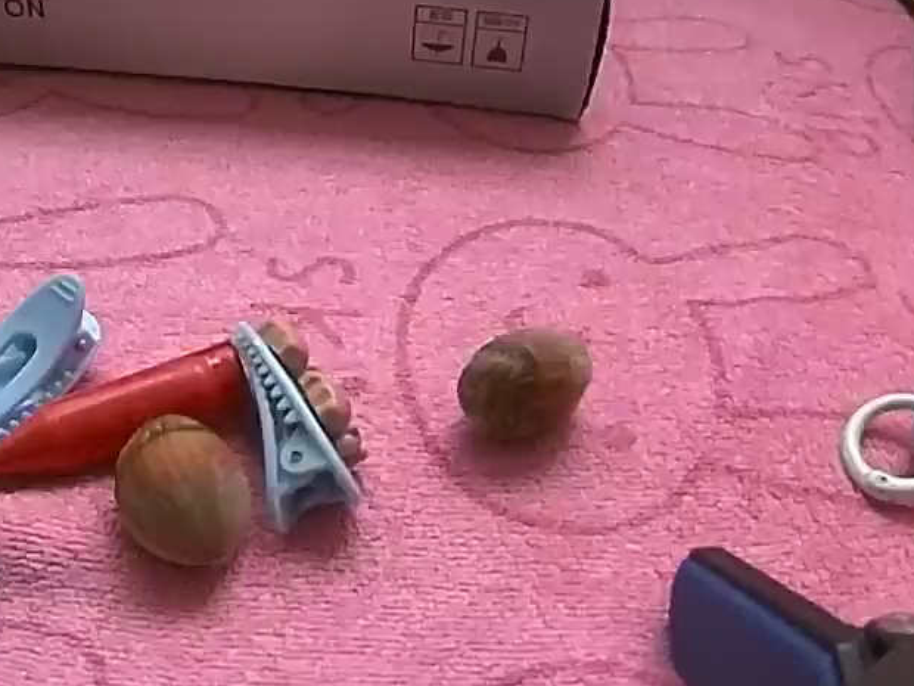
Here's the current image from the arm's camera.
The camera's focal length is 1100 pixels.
What gripper opening do I need for the acorn at pixel column 521, row 382?
A: 2.2 centimeters
B: 4.3 centimeters
A: 2.2 centimeters
If you stretched a string from the red tube at pixel column 78, row 435 straight to the acorn at pixel column 521, row 382, how long would it be?
A: 7.2 centimeters
B: 14.0 centimeters
C: 53.5 centimeters
D: 27.4 centimeters
A: 7.2 centimeters
